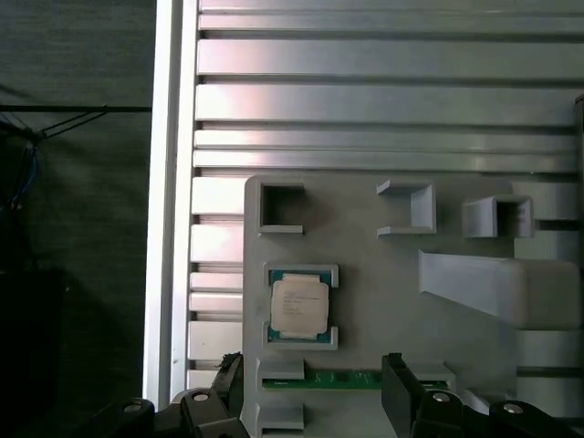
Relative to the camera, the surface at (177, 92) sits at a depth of 31 cm.
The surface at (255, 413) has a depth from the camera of 28 cm.
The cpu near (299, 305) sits 27 cm from the camera.
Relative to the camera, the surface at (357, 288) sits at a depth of 29 cm.
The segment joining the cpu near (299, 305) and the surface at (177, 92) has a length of 21 cm.
